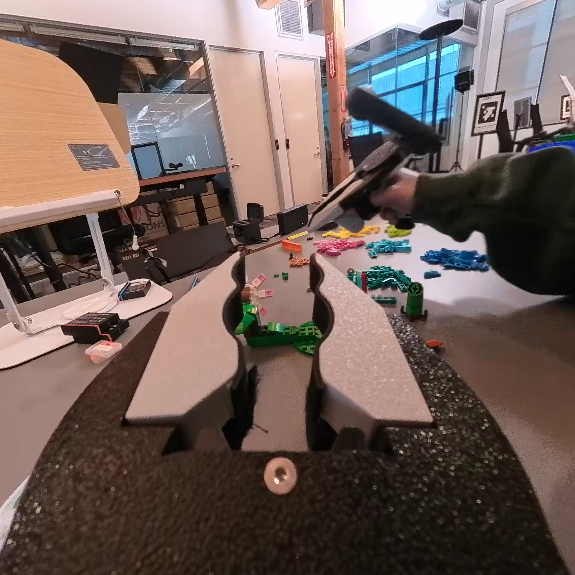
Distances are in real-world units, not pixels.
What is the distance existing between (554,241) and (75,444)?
382 millimetres

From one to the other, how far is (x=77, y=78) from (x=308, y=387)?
1.922 ft

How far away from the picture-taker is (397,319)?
0.308 ft

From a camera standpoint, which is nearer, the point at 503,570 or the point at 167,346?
the point at 503,570

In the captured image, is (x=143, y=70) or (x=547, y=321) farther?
(x=143, y=70)

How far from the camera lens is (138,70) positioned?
3250 millimetres

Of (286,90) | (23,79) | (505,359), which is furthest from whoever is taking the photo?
(286,90)

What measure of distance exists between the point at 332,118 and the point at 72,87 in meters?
3.932

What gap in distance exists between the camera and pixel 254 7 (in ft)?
12.635

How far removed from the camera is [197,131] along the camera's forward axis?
388.2 centimetres

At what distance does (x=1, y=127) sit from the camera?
32.7 centimetres

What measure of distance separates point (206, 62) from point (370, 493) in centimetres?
481.0

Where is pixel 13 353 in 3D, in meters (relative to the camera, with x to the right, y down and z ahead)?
(-0.345, 0.083, 0.333)

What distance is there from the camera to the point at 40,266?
10.034 feet

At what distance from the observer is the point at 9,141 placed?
1.084 feet

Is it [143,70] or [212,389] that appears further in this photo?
[143,70]

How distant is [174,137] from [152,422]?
14.662 feet

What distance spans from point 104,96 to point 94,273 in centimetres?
128.5

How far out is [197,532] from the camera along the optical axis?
43 mm

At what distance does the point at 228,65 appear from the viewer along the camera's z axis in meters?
3.878

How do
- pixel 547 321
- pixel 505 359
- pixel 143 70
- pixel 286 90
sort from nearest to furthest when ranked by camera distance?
pixel 505 359 < pixel 547 321 < pixel 143 70 < pixel 286 90

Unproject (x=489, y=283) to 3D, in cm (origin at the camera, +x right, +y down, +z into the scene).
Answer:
(25.6, -0.5, 36.3)

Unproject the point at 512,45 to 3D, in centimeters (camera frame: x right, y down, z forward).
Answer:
(387.0, -416.8, 488.5)
